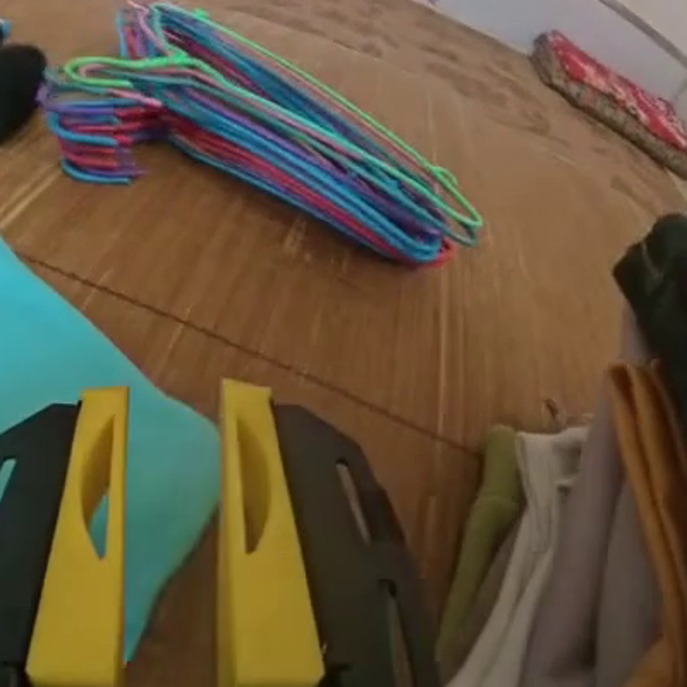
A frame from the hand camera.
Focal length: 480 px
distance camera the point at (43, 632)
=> About 2.0 inches.
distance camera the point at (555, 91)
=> About 58.4 inches.
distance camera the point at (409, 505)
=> About 13.2 inches.
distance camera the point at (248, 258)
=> About 16.4 inches.
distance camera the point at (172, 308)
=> About 13.8 inches.
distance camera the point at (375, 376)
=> About 15.5 inches.
